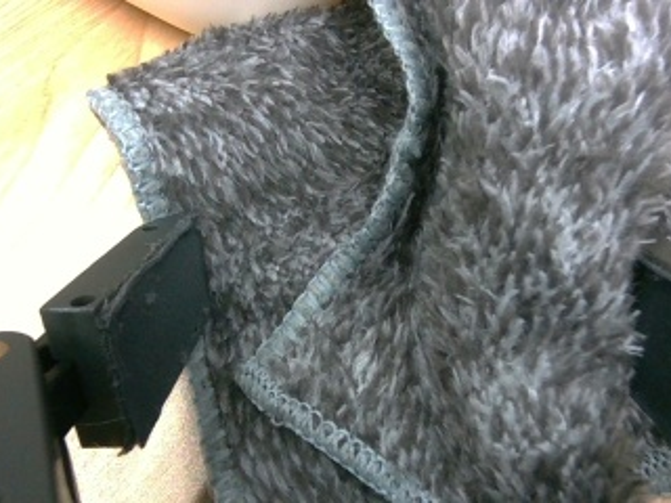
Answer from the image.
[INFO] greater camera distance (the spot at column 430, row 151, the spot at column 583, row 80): spot at column 430, row 151
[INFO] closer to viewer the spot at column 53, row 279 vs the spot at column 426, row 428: spot at column 426, row 428
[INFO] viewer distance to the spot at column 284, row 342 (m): 0.087
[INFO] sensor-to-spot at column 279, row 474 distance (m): 0.078
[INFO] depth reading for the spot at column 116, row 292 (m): 0.063
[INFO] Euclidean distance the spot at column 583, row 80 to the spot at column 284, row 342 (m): 0.066
